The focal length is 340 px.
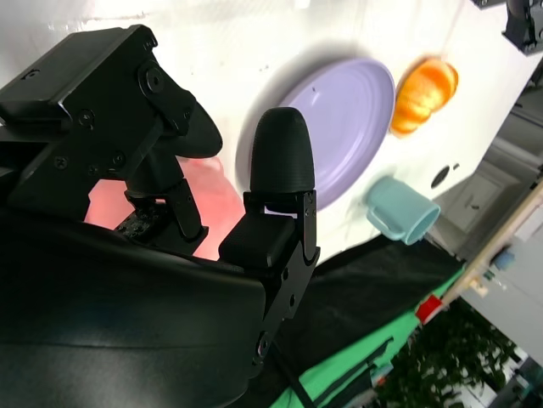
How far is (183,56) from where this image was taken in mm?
244

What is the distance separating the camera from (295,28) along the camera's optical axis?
0.280m

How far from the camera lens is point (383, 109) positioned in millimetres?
388

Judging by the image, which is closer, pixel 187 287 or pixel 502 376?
pixel 187 287

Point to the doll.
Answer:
(204, 205)

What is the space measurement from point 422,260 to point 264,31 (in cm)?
104.9

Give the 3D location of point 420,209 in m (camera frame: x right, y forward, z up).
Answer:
(0.218, 0.497, -0.004)

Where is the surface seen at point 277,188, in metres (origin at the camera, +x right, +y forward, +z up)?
(0.001, 0.122, 0.007)

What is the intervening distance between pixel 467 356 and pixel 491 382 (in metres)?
0.406

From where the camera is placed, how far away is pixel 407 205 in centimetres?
50.9

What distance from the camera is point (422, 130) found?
0.521m

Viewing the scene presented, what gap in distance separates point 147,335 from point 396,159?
531 millimetres

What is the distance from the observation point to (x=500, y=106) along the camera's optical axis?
660 millimetres

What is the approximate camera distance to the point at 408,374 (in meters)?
4.243

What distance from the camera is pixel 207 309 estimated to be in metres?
0.075

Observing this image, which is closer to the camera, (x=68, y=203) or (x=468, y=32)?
(x=68, y=203)

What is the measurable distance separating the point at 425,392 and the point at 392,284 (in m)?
4.098

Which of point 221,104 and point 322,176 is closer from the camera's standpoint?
point 221,104
